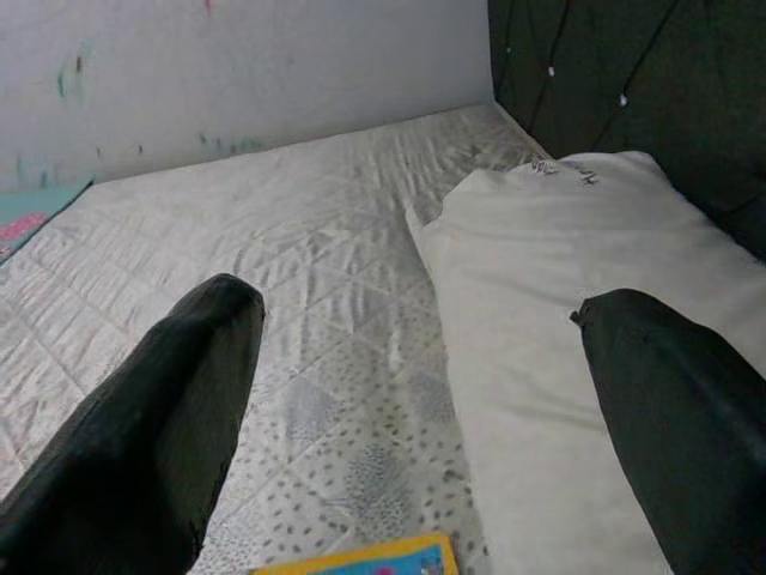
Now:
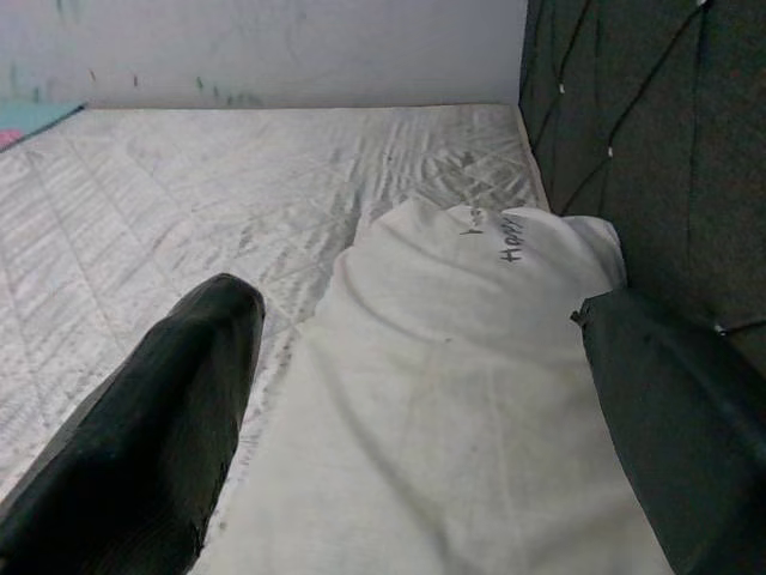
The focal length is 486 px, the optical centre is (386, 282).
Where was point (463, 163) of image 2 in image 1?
[473, 153]
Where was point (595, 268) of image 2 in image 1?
[653, 178]
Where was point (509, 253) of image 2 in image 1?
[588, 179]
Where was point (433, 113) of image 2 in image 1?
[426, 122]
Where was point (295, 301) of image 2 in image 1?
[388, 281]
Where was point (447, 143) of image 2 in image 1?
[450, 141]
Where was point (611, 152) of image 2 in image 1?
[624, 101]
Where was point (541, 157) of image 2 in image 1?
[541, 133]
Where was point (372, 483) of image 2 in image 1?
hidden
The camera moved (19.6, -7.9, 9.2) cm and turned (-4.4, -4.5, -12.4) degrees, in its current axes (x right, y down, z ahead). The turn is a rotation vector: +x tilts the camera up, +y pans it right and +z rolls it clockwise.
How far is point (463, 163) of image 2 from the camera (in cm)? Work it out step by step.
Same point in image 1: (473, 153)
Lens distortion: small
With the camera's turn undone = (473, 153) rotated by (4.4, 4.5, 12.4) degrees = (546, 136)
Parallax in x = 546 - 463 = 83 px
Pixels from centre = 546 - 386 = 160 px
Depth = (focal length * move right - pixels from centre * move ahead) / parallax = (486 * 19.6 - 160 * 9.2) / 83 = (9525.6 - 1472) / 83 = 8053.6 / 83 = 97.0 cm
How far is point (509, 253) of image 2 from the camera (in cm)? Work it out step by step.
Same point in image 1: (588, 179)
Lens distortion: small
With the camera's turn undone = (588, 179) rotated by (4.4, 4.5, 12.4) degrees = (661, 188)
Parallax in x = 661 - 509 = 152 px
Pixels from centre = 661 - 386 = 275 px
Depth = (focal length * move right - pixels from centre * move ahead) / parallax = (486 * 19.6 - 275 * 9.2) / 152 = (9525.6 - 2530) / 152 = 6995.6 / 152 = 46.0 cm
